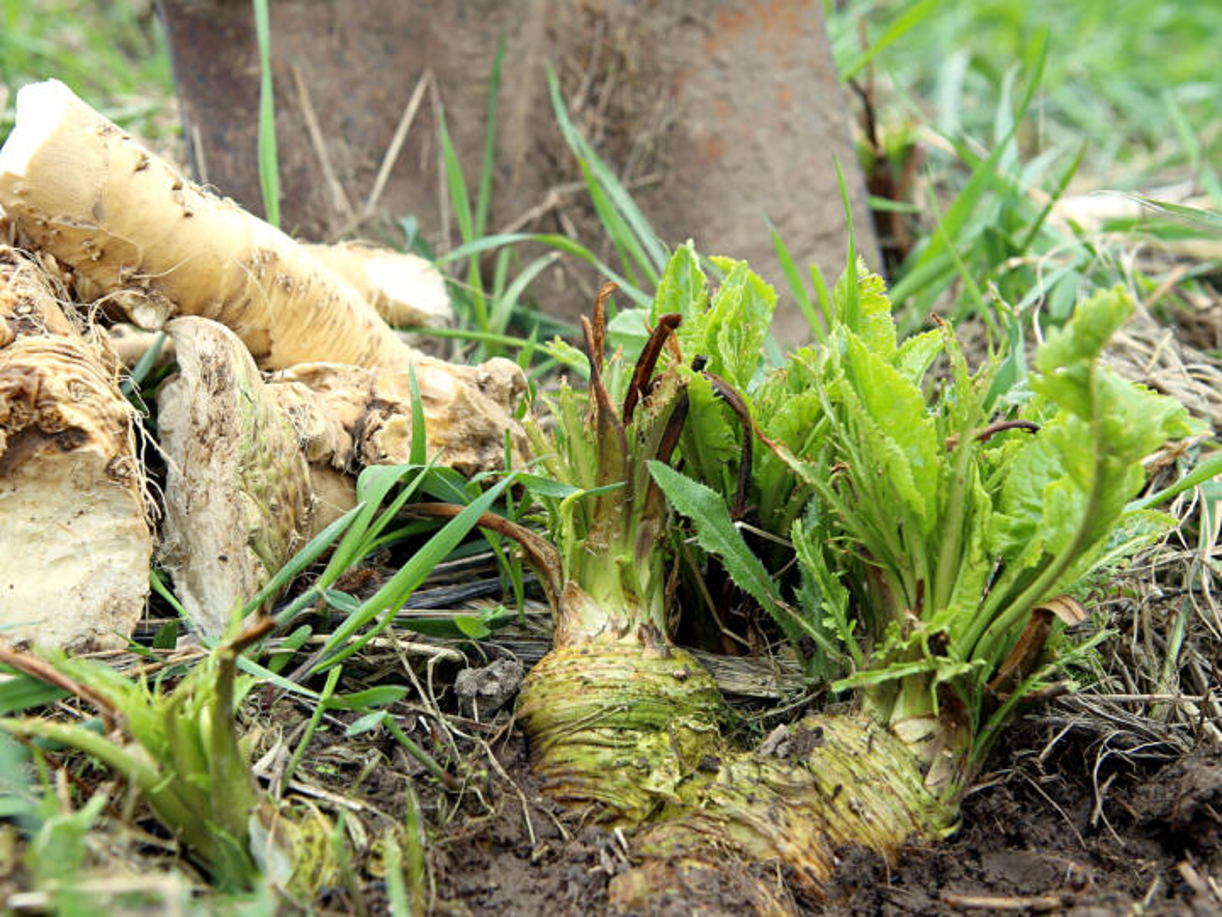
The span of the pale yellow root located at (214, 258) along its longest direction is 8.4 in.
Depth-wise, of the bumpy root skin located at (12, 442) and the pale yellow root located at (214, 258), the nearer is the bumpy root skin.
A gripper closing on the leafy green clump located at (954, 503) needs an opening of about 4.5 in.
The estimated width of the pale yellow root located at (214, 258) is 2.0 in.
